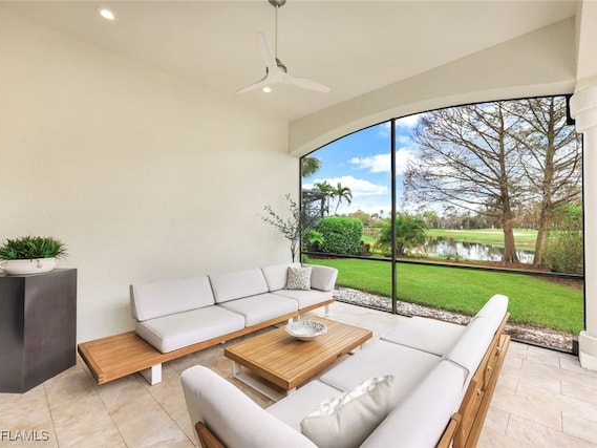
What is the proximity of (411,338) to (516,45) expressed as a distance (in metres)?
3.26

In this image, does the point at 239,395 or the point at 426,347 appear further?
the point at 426,347

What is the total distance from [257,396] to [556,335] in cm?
380

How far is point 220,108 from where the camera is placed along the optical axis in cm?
430

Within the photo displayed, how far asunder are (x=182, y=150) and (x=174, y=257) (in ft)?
4.91

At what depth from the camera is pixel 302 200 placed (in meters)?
5.61

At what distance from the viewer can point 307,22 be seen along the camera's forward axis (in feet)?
8.85

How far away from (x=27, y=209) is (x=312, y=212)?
12.4 feet

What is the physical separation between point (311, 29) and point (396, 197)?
257cm

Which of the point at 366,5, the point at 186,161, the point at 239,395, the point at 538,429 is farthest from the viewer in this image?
the point at 186,161

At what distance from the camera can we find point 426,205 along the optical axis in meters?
4.29

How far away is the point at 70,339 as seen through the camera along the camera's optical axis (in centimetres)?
272

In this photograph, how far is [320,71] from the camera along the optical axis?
11.7 feet

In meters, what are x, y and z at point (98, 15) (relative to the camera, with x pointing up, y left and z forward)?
(2.04, 1.95, 2.75)

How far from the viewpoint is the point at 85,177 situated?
3155 mm

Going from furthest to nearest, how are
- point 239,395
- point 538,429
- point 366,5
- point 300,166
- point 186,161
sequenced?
1. point 300,166
2. point 186,161
3. point 366,5
4. point 538,429
5. point 239,395

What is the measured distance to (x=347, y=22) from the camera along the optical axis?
2680mm

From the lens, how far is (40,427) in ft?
6.38

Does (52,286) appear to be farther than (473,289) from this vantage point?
No

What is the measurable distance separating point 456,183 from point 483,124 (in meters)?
0.89

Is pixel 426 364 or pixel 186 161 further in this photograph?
pixel 186 161

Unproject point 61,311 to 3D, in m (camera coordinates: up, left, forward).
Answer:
(-0.81, 2.20, 2.63)

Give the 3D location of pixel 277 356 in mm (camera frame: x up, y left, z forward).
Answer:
(-1096, 167, 2245)
